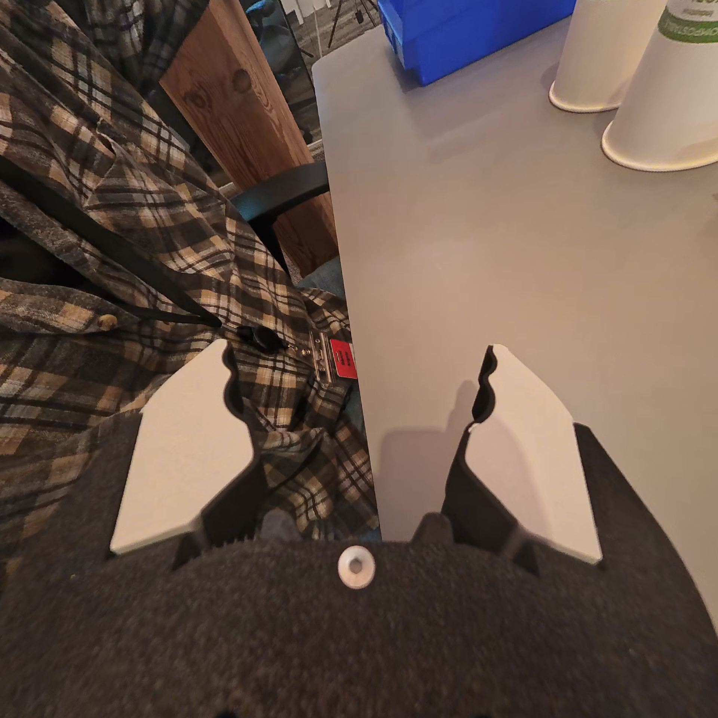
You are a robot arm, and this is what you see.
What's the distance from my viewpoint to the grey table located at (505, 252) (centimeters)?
23.8 cm
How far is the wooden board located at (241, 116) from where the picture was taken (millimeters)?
635 mm
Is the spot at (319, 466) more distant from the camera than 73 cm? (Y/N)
N
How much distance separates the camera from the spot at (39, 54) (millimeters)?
229 mm
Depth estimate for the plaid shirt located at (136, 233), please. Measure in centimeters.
25.0 cm
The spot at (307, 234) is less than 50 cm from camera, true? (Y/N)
N
